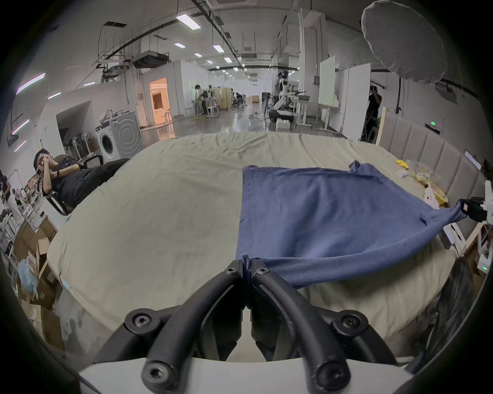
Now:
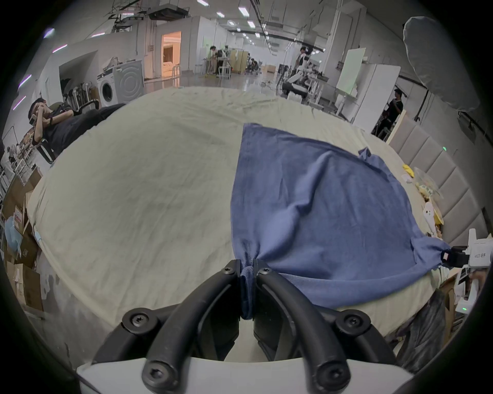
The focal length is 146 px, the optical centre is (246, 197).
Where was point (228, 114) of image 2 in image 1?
[226, 162]
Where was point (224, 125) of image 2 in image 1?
[225, 174]
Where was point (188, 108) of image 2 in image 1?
[190, 161]
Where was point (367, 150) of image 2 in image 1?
[356, 162]
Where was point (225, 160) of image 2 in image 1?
[233, 208]
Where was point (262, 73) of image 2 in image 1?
[248, 105]
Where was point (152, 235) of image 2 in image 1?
[186, 279]
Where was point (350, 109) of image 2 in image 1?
[336, 119]
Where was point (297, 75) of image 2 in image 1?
[281, 101]
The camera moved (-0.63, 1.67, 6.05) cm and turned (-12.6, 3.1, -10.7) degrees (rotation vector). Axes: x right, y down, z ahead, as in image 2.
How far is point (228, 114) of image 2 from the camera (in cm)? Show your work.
Match in image 1: (226, 162)
Lens distortion: too large to triangulate
Depth by eye ≈ 46.3 cm
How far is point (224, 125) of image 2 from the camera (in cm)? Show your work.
Match in image 1: (225, 174)
Lens distortion: too large to triangulate
Depth by eye ≈ 40.1 cm
